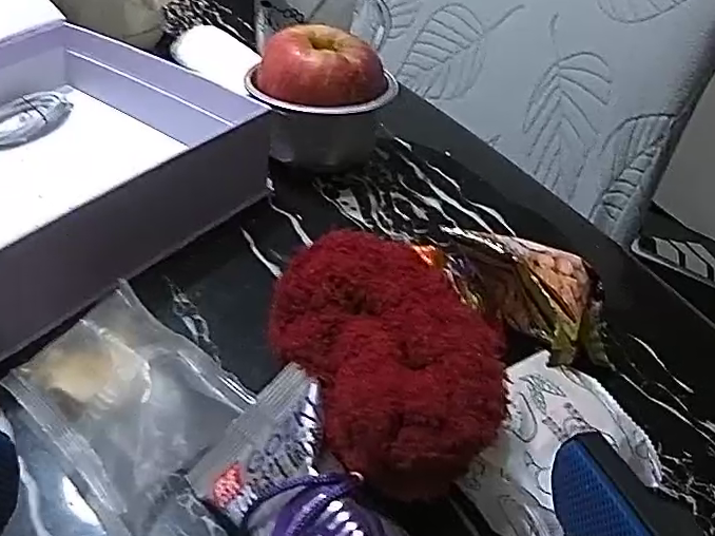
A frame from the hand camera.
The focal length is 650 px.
> To get the red fluffy scrunchie onto the open lilac box at (x=30, y=164), is the required image direction down or up? Answer in JSON.
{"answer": "up"}
> Based on the photo, is the red fluffy scrunchie narrow enough to grip with fingers that open to 6.1 inches? Answer in JSON.
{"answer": true}
> Judging by depth from the camera, is the red fluffy scrunchie farther or closer than the open lilac box at (x=30, y=164)? Answer in JSON.
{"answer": "closer"}
> In this image, would the red fluffy scrunchie be right or left of the open lilac box at (x=30, y=164)? Answer in JSON.
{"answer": "right"}
